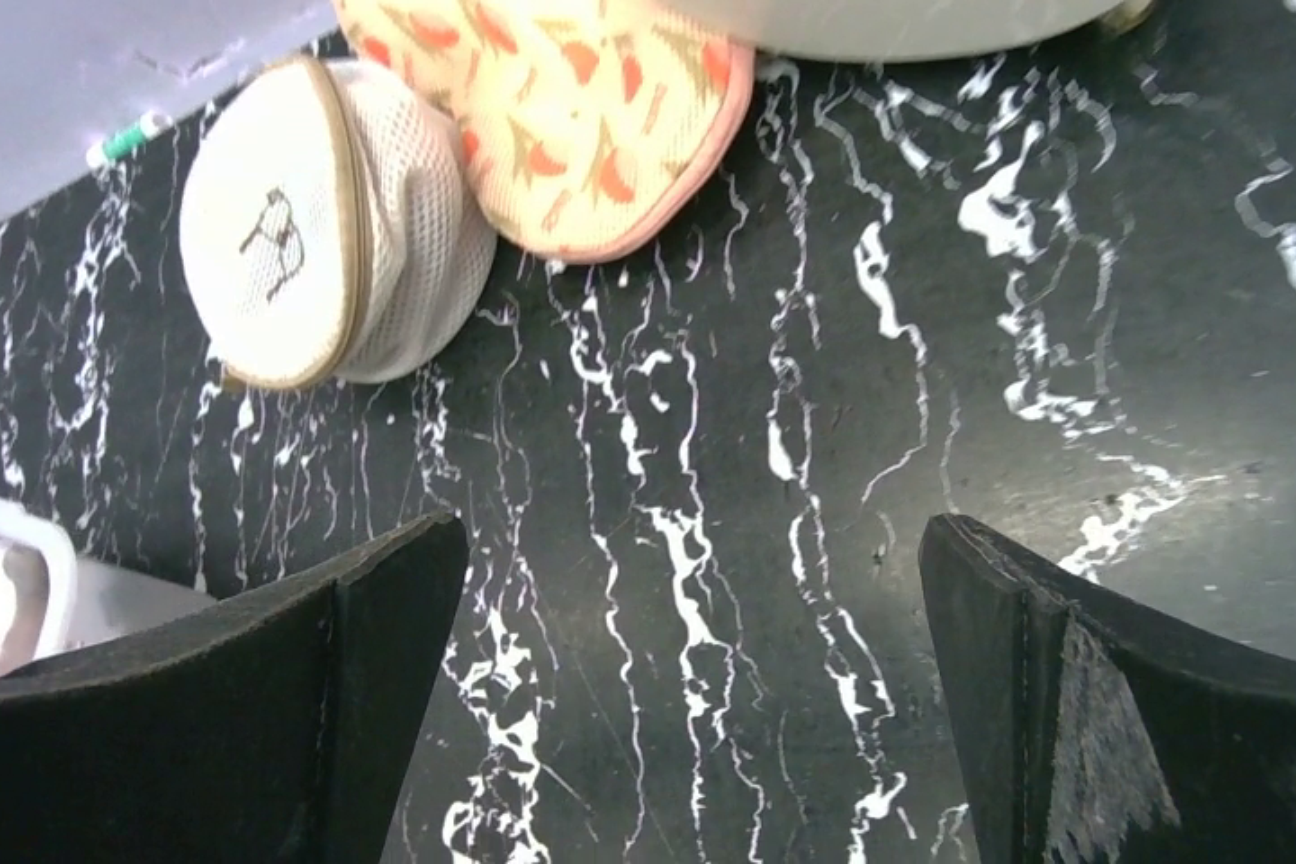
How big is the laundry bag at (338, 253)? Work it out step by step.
True span ≈ 15.5 cm
Edges: (272, 69), (385, 381)
Span in the image = sqrt((385 - 272)^2 + (381 - 69)^2) = 332 px
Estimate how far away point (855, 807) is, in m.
0.289
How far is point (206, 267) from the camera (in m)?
0.398
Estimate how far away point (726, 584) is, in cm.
32.7
